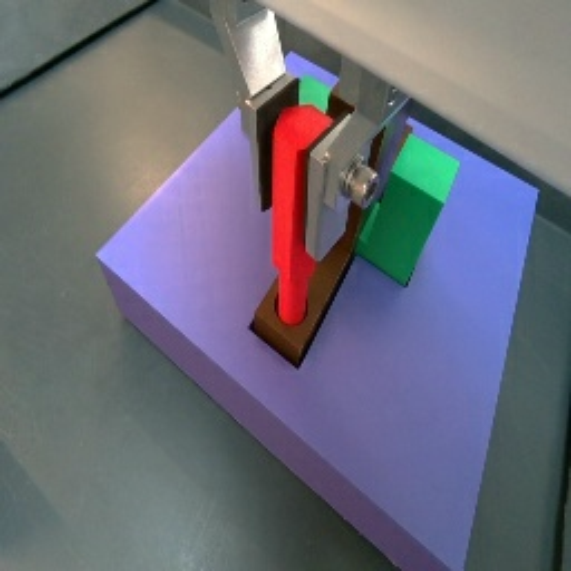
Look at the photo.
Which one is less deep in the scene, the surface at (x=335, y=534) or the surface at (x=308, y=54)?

the surface at (x=335, y=534)

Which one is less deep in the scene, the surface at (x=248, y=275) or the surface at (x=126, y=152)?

the surface at (x=248, y=275)

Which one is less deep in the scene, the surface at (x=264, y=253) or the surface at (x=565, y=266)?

the surface at (x=264, y=253)

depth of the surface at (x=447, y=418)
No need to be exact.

18 centimetres

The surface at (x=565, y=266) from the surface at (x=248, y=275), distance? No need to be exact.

29 centimetres

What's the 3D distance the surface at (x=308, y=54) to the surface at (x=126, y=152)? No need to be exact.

22 centimetres

